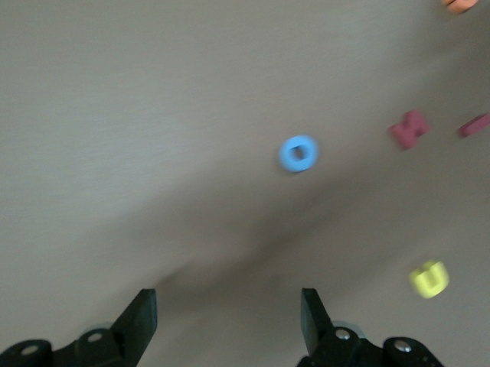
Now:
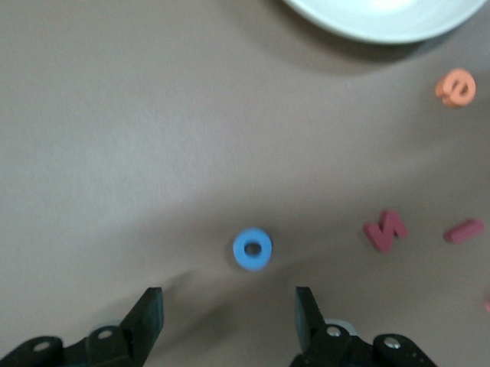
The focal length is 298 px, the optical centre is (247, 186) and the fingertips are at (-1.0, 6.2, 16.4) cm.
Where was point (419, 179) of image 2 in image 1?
[435, 81]
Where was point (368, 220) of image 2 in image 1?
[393, 121]
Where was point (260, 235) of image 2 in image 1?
[305, 139]
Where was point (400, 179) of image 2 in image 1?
[417, 83]
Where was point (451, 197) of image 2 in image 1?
[463, 96]
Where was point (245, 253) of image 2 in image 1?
[292, 156]
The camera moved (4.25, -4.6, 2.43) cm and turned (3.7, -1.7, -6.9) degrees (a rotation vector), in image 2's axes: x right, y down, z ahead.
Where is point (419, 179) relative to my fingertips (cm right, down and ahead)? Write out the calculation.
Match in image 1: (435, 81)
Lens distortion: small
Without the rotation = (435, 81) rotated by (-3.7, 1.7, 6.9) degrees = (454, 124)
Shift in y = 124 - 179 = -55 px
Pixels from centre = 124 - 186 = -62 px
Depth = (focal length · move down - pixels from centre · move ahead) / shift = (298 · (-4.6) - (-62) · 2.43) / (-55) = (-1370.8 - (-150.66)) / (-55) = -1220.14 / (-55) = 22.2 cm
Right of the camera ≈ 13.0 cm
Down from the camera ≈ -0.6 cm
From the fingertips = (right, down, depth) - fingertips = (13.0, -0.6, 22.2) - (-1.0, 6.2, 16.4) = (14.0, -6.8, 5.8) cm
Between the fingers? no
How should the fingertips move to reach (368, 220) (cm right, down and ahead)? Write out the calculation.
Match in image 1: (393, 121)
Lens distortion: small
Without the rotation = (393, 121) rotated by (-3.7, 1.7, 6.9) degrees = (408, 159)
Shift in y = 159 - 220 = -61 px
Pixels from centre = 159 - 186 = -27 px
Depth = (focal length · move down - pixels from centre · move ahead) / shift = (298 · (-4.6) - (-27) · 2.43) / (-61) = (-1370.8 - (-65.61)) / (-61) = -1305.19 / (-61) = 21.4 cm
Right of the camera = (x - centre x) · depth / focal length = (368 - 247) · 21.4 / 298 = 8.7 cm
Down from the camera = (y - centre y) · depth / focal length = (220 - 186) · 21.4 / 298 = 2.4 cm
From the fingertips = (right, down, depth) - fingertips = (8.7, 2.4, 21.4) - (-1.0, 6.2, 16.4) = (9.7, -3.8, 5.0) cm
Between the fingers? no
